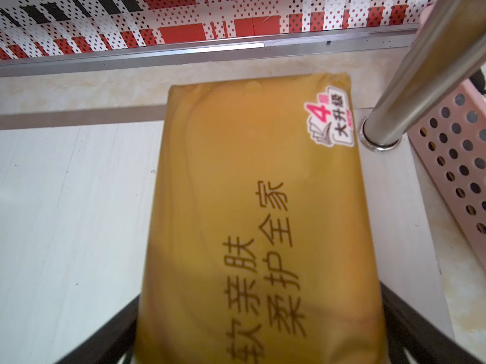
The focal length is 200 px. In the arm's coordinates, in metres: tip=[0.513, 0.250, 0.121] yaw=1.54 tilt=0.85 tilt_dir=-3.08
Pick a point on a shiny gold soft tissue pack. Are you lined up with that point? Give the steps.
Shiny gold soft tissue pack: at (253, 205)
Where the gripper would land if lowered vertically: (262, 295)
Gap right in the picture: about 0.000 m
Gap up in the picture: about 0.029 m
Picture right, in the arm's axes = (cos(yaw), sin(yaw)) = (cos(1.54), sin(1.54)) = (0.031, 1.000)
Picture up, in the arm's axes = (-sin(yaw), cos(yaw)) = (-1.000, 0.031)
Move = gap right * picture right + gap up * picture up = 0.000 * (0.031, 1.000) + 0.029 * (-1.000, 0.031) = (-0.029, 0.001) m
Goal = tip + move = (0.513, 0.250) + (-0.029, 0.001) = (0.484, 0.251) m
Distance to move = sqrt((-0.029)^2 + 0.001^2) = 0.029 m
Lined up (within 0.02 m)? 0.029 >= 0.02, so no
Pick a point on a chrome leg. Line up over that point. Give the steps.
Chrome leg: at (426, 69)
Where the gripper would land if lowered vertically: (262, 295)
Gap right in the picture: about 0.077 m
Gap up in the picture: about 0.090 m
Picture right, in the arm's axes = (cos(yaw), sin(yaw)) = (cos(1.54), sin(1.54)) = (0.031, 1.000)
Picture up, in the arm's axes = (-sin(yaw), cos(yaw)) = (-1.000, 0.031)
Move = gap right * picture right + gap up * picture up = 0.077 * (0.031, 1.000) + 0.090 * (-1.000, 0.031) = (-0.088, 0.080) m
Goal = tip + move = (0.513, 0.250) + (-0.088, 0.080) = (0.425, 0.330) m
Distance to move = sqrt((-0.088)^2 + 0.080^2) = 0.119 m
Already lined up (within 0.02 m)? 0.119 >= 0.02, so no
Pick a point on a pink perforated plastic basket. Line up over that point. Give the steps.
Pink perforated plastic basket: at (479, 194)
Where the gripper would land if lowered vertically: (262, 295)
Gap right in the picture: about 0.165 m
Gap up in the picture: about 0.063 m
Picture right, in the arm's axes = (cos(yaw), sin(yaw)) = (cos(1.54), sin(1.54)) = (0.031, 1.000)
Picture up, in the arm's axes = (-sin(yaw), cos(yaw)) = (-1.000, 0.031)
Move = gap right * picture right + gap up * picture up = 0.165 * (0.031, 1.000) + 0.063 * (-1.000, 0.031) = (-0.058, 0.167) m
Goal = tip + move = (0.513, 0.250) + (-0.058, 0.167) = (0.455, 0.417) m
Distance to move = sqrt((-0.058)^2 + 0.167^2) = 0.177 m
Already lined up (within 0.02 m)? 0.177 >= 0.02, so no
